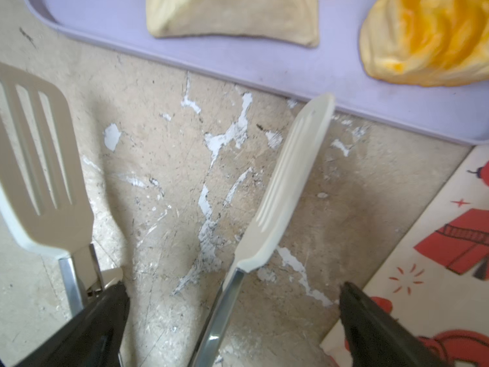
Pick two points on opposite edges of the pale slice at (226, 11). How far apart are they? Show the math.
True size ~ 12.8 cm
Endpoints: (146, 11), (317, 11)
Size in pixels = 317 - 146 = 171 px
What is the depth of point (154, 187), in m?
0.154
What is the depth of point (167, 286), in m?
0.147
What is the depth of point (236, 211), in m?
0.158
